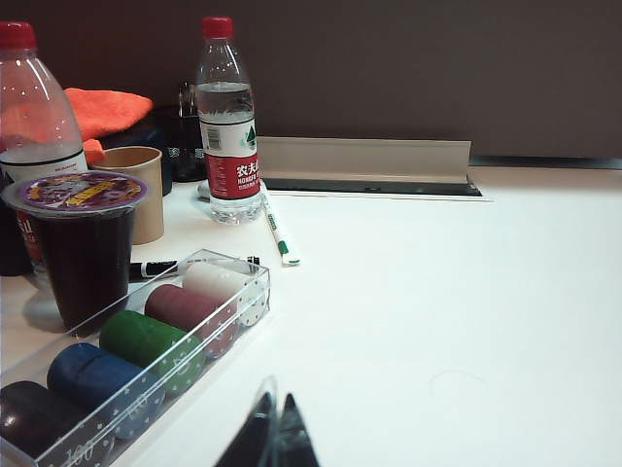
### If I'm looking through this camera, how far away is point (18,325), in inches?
14.7 in.

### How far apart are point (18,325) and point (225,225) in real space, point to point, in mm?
240 mm.

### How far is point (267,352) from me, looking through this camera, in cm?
34.3 cm.

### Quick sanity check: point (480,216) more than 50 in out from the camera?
No.

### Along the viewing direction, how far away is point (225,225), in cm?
55.0 cm.

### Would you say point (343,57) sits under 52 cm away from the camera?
No.

